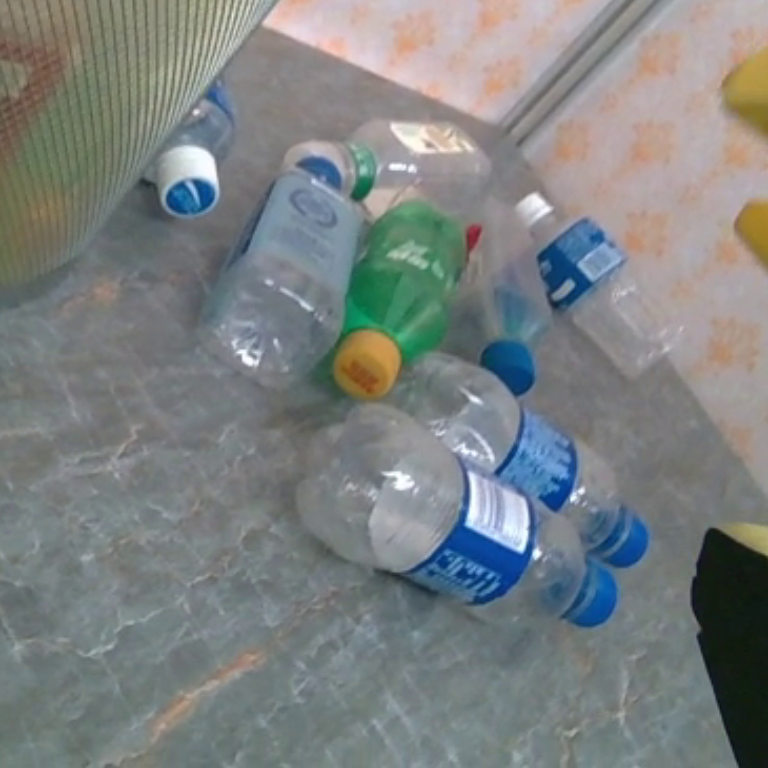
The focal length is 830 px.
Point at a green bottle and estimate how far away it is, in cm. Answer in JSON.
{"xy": [402, 285], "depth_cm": 42.6}
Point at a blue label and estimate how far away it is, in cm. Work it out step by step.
Location: (581, 255)
Edges: (556, 237), (592, 284)
Size in the image = √((592 - 556)² + (284 - 237)²) = 59 px
Physical size ≈ 4.4 cm
Depth = focal length × physical size / size in the image = 830 × 4.4 / 59 = 61.9 cm
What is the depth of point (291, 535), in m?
0.342
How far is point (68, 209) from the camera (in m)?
0.308
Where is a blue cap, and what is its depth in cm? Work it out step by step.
Location: (516, 358)
Edges: (489, 343), (533, 382)
Size in the image = √((533 - 489)² + (382 - 343)²) = 59 px
Physical size ≈ 3.3 cm
Depth = focal length × physical size / size in the image = 830 × 3.3 / 59 = 46.4 cm
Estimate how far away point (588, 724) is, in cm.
36.5
